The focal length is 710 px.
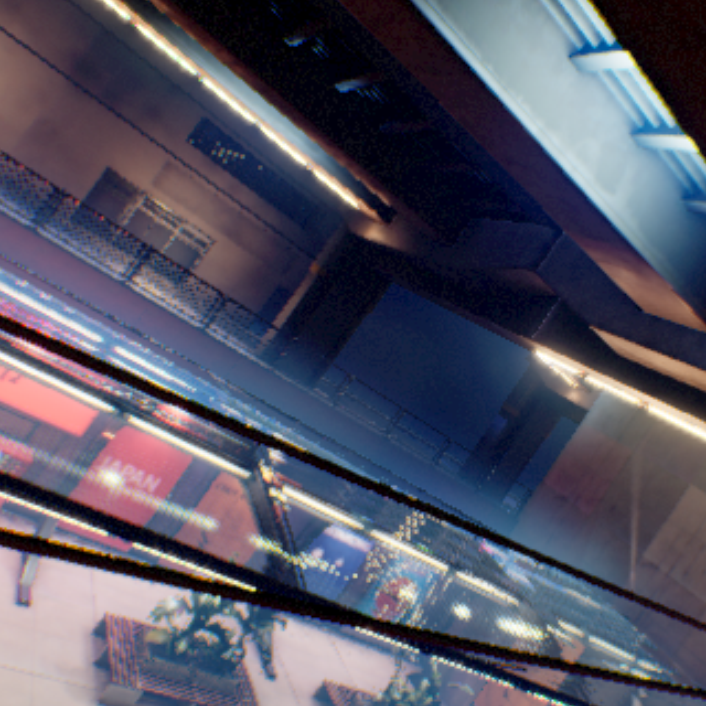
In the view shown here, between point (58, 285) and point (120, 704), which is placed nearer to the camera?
point (120, 704)

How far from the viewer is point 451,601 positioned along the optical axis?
2714 centimetres

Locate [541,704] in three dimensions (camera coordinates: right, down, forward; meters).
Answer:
(6.27, 11.62, 22.34)

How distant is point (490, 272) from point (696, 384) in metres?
8.03

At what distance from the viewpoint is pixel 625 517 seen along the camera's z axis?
24398 millimetres

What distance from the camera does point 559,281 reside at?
17747mm

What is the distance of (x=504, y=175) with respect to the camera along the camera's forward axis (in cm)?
1931

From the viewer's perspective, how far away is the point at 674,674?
18.1m

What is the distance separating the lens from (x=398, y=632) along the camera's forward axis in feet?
7.52

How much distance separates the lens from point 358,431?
24833 millimetres

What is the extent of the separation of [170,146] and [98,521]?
35.0 metres

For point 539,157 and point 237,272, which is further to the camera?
point 237,272

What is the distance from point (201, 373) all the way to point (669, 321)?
10.5 meters

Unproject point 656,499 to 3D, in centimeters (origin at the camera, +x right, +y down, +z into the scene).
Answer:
(1091, 526, 2372)

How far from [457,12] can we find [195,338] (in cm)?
1436

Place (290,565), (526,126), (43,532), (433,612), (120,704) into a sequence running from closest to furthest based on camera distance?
(290,565) < (526,126) < (120,704) < (43,532) < (433,612)

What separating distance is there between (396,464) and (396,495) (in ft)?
76.2

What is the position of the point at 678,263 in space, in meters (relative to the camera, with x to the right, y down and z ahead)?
(6.11, -1.69, 12.40)

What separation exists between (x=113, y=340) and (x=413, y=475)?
14198mm

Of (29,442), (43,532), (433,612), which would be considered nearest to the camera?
(43,532)

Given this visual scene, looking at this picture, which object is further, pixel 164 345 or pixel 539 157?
pixel 164 345

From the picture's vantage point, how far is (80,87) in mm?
38082

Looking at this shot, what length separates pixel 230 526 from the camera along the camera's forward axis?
24.0 m
